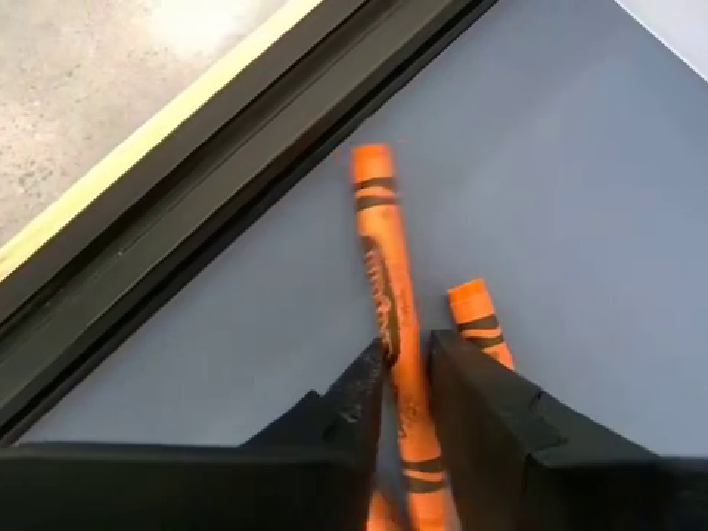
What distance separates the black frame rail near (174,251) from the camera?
0.097 meters
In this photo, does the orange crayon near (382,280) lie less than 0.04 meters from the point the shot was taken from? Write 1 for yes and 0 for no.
0
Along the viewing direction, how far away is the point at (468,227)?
0.100 meters
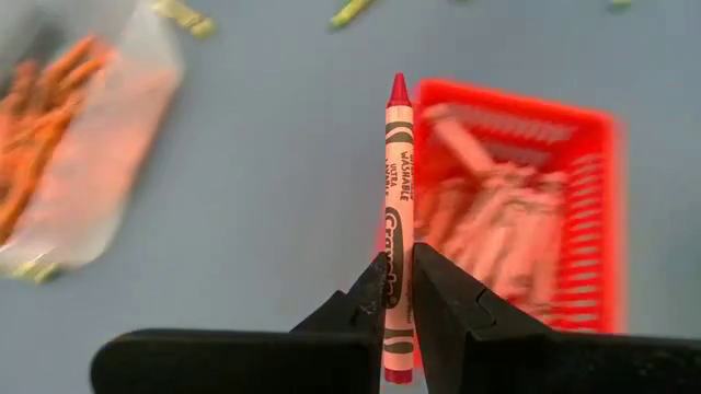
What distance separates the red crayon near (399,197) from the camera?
0.105 meters
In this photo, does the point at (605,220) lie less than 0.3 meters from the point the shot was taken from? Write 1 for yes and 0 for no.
1
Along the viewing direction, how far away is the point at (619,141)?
0.257 meters
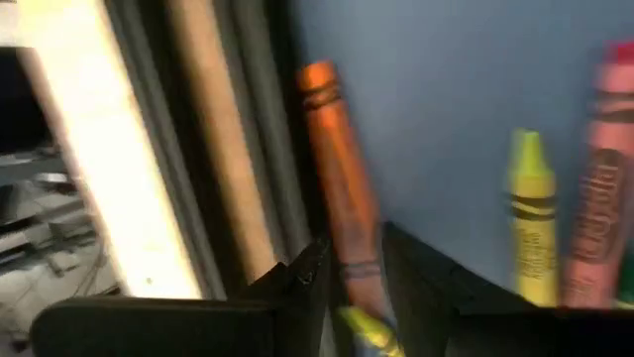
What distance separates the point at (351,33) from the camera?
0.092 meters
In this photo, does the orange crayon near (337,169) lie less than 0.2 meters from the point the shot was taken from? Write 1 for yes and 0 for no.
1
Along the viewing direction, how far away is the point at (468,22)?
0.078 meters
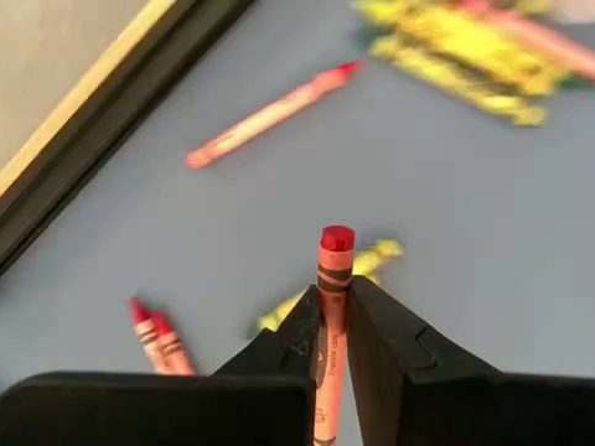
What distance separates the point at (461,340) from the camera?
0.205 meters
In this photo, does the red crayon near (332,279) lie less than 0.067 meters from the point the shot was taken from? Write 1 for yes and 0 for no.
0
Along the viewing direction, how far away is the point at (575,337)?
0.203 meters
